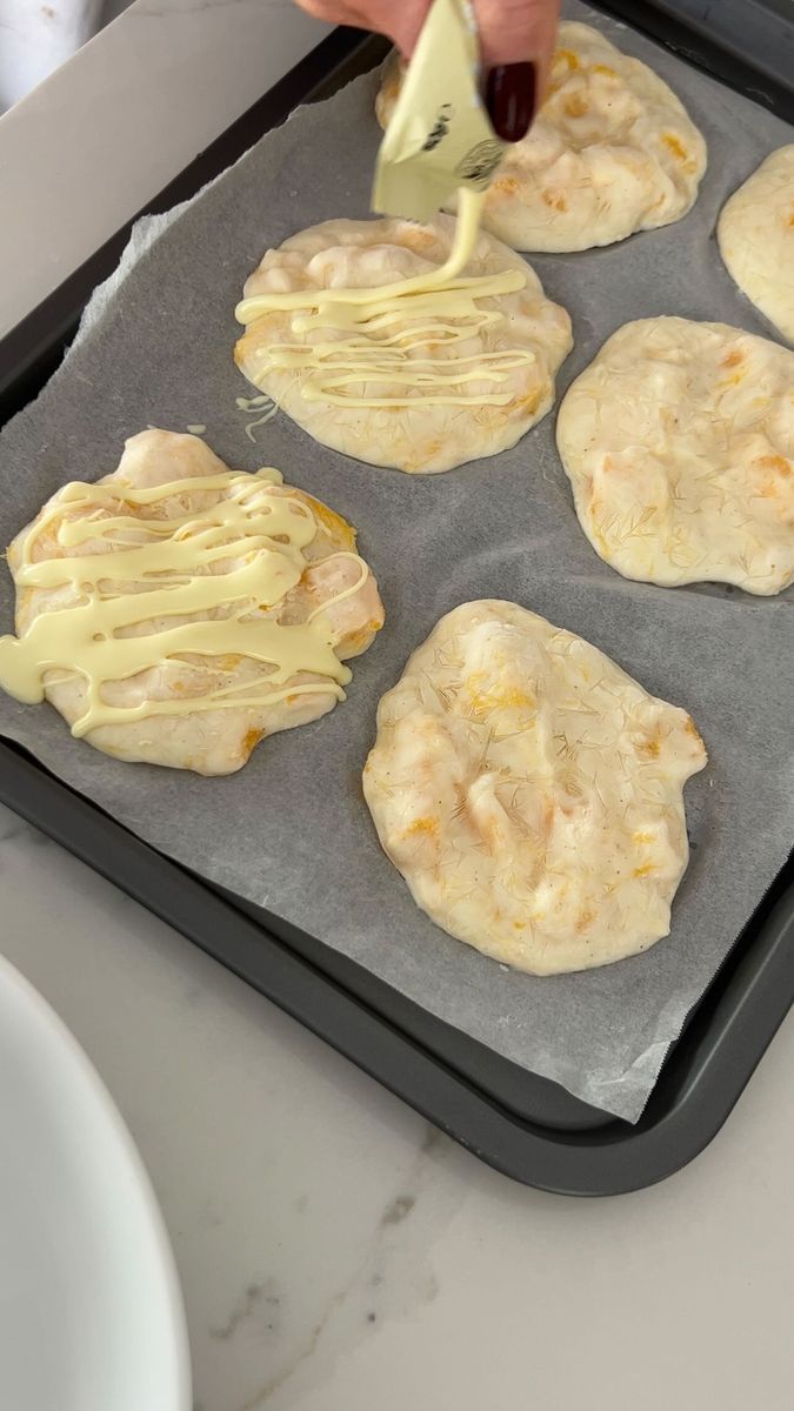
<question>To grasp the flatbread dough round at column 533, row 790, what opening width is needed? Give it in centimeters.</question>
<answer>9.5</answer>
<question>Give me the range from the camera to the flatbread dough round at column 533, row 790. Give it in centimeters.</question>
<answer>61.7</answer>
